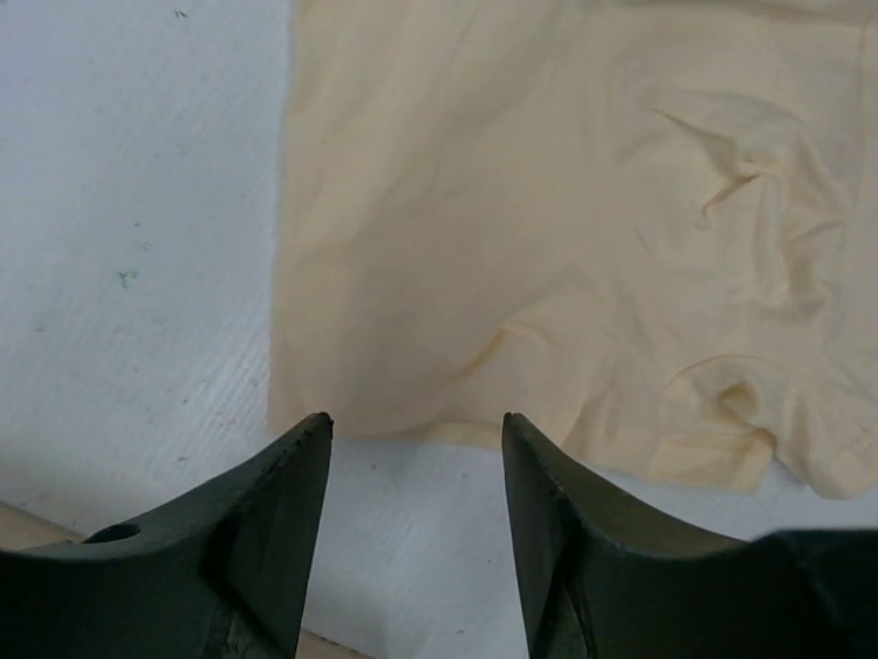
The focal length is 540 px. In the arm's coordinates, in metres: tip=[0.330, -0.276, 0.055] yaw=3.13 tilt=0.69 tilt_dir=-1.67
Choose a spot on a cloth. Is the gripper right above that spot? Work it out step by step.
Cloth: at (590, 218)
Going straight down, the gripper lands at: (414, 381)
Gap right in the image ≈ 0.063 m
Gap up in the image ≈ 0.059 m
Image right, in the arm's axes = (cos(yaw), sin(yaw)) = (cos(3.13), sin(3.13)) = (-1.000, 0.012)
Image up, in the arm's axes = (-sin(yaw), cos(yaw)) = (-0.012, -1.000)
Move = gap right * image right + gap up * image up = 0.063 * (-1.000, 0.012) + 0.059 * (-0.012, -1.000) = (-0.064, -0.058) m
Target = tip + move = (0.330, -0.276) + (-0.064, -0.058) = (0.266, -0.334) m
Distance to move = sqrt((-0.064)^2 + (-0.058)^2) = 0.086 m
Lined up (within 0.02 m)? 0.086 >= 0.02, so no
